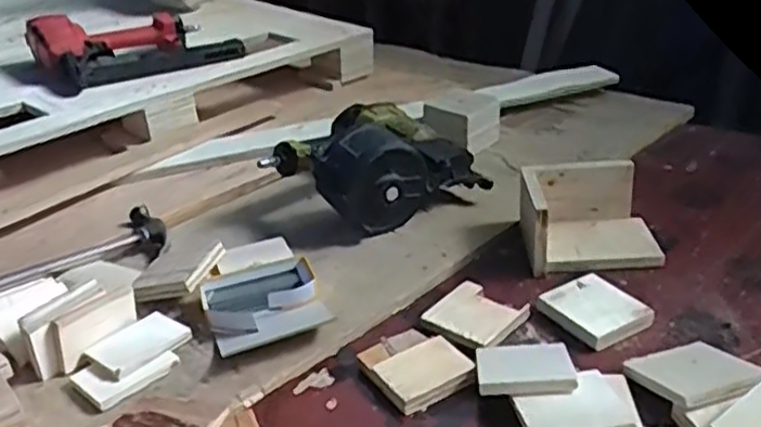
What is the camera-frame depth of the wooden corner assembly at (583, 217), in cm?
91.4
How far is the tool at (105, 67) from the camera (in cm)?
128.0
